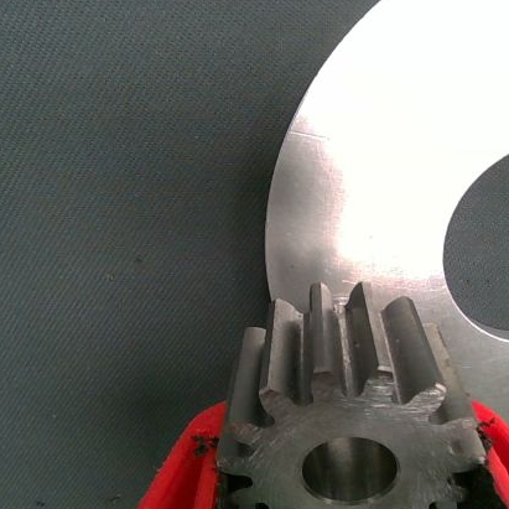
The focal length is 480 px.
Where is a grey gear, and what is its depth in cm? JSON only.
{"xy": [349, 425], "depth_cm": 7.1}
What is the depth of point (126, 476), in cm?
14.7
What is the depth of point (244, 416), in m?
0.072
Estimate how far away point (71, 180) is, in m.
0.116
